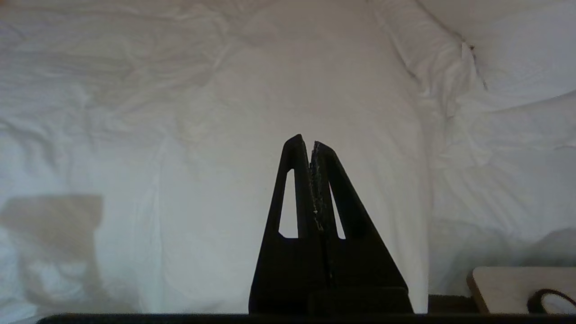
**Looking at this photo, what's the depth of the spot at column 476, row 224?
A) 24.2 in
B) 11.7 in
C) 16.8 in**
C

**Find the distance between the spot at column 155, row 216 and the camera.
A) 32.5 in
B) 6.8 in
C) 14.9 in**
C

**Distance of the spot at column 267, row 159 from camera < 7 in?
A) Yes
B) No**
B

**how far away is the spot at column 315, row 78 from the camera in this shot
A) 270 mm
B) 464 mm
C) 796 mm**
B

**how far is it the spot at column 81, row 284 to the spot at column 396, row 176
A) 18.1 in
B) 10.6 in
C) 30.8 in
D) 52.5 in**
A

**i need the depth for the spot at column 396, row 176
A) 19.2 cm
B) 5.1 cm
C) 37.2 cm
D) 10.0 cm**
C

